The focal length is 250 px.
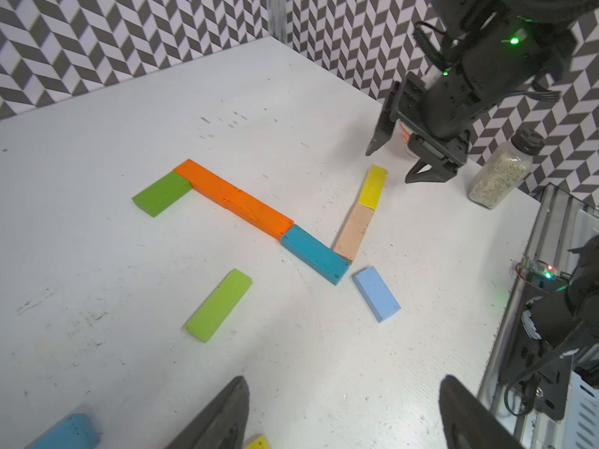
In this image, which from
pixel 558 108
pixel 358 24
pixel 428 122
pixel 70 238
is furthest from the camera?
pixel 358 24

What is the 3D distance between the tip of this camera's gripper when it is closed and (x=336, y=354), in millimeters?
186

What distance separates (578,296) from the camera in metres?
0.20

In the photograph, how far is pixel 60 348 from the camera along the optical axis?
0.26 m

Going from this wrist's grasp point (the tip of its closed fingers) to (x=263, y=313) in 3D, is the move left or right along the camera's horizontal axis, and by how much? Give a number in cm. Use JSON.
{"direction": "left", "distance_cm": 5.1}

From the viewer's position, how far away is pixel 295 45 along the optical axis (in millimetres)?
694

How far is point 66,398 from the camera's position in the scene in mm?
237

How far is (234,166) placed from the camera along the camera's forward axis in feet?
1.33

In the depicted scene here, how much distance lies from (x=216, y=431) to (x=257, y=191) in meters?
0.33

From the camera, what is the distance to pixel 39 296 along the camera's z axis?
0.28 meters

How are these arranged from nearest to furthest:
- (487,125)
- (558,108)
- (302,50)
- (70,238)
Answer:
(70,238)
(558,108)
(487,125)
(302,50)

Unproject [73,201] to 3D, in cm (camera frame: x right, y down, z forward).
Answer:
(-27.3, -2.5, 35.2)

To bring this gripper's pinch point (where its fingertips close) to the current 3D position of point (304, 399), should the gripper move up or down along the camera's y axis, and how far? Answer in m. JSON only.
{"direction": "down", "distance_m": 0.103}

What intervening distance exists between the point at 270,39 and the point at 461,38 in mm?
539

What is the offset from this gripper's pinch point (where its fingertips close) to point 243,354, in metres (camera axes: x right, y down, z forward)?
(-0.068, 0.069, 0.167)

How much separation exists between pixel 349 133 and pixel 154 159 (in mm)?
321

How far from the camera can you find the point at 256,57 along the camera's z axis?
596 mm

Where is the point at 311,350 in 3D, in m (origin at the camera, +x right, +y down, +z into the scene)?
(0.014, 0.126, 0.261)

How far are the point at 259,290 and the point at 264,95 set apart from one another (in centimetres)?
37.8

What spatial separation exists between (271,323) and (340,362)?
0.08 meters

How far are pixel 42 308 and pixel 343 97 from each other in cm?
54.8

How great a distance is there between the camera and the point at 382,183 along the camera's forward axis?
1.285 feet

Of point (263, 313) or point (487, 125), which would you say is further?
point (487, 125)

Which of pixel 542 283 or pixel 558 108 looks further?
pixel 558 108

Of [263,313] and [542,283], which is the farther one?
[542,283]

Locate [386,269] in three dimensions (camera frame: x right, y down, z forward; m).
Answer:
(0.117, 0.056, 0.318)

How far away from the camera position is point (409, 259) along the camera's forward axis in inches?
12.88
